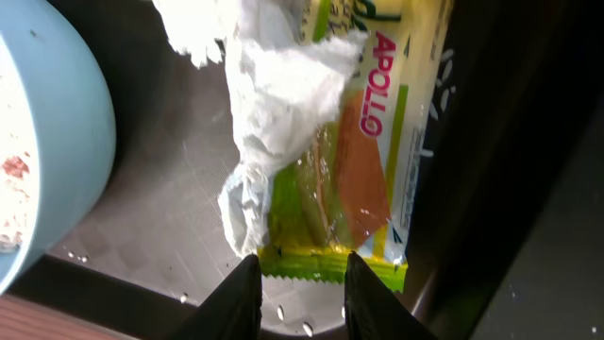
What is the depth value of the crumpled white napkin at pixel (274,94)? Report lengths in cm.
8.5 centimetres.
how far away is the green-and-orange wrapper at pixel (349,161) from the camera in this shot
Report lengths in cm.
9.9 centimetres.
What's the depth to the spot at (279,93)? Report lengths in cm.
8.5 centimetres.
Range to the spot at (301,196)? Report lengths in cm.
9.9 centimetres.
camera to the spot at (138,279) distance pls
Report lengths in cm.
13.3 centimetres.
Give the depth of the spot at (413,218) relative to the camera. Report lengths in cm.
11.5 centimetres.
